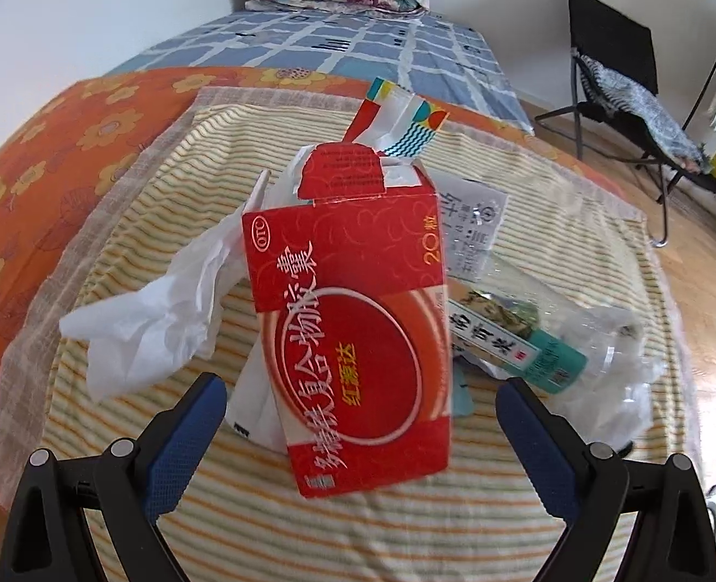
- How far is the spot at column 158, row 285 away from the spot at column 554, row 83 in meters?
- 1.904 m or so.
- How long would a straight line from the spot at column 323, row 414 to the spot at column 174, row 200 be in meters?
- I get 0.217 m.
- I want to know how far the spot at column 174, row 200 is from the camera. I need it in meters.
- 0.242 m, roughly.
